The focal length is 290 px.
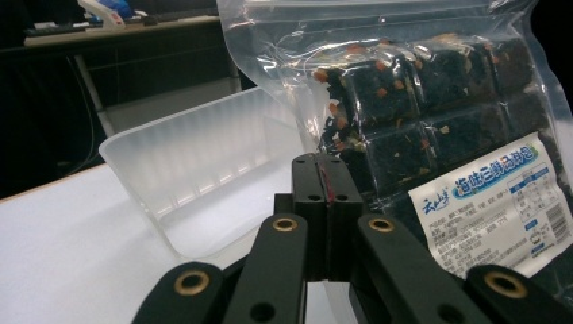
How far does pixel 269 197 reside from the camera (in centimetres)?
30.6

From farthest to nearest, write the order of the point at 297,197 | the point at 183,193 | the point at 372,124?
the point at 183,193
the point at 372,124
the point at 297,197

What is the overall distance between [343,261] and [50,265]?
286 mm

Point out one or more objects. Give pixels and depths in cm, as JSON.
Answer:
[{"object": "tray", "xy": [203, 162], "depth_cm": 31.1}, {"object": "bag", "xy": [433, 101], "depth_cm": 14.8}]

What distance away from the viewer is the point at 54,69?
1.47 m

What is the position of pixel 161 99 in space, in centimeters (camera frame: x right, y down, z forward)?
(-69.4, -35.0, 161.9)

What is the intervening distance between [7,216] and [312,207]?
1.269 ft

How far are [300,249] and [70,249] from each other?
0.960ft

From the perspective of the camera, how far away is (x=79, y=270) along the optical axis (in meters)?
0.24

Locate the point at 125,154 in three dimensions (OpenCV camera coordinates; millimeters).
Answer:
(-138, -7, 249)

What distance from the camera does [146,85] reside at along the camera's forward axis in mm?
1551

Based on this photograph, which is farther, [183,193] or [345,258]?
[183,193]

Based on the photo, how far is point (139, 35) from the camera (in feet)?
3.20

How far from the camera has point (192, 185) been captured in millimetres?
311

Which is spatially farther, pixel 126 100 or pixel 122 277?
pixel 126 100

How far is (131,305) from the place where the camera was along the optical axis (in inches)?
8.47

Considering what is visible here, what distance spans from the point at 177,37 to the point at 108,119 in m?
0.71

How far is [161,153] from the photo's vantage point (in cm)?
27.6
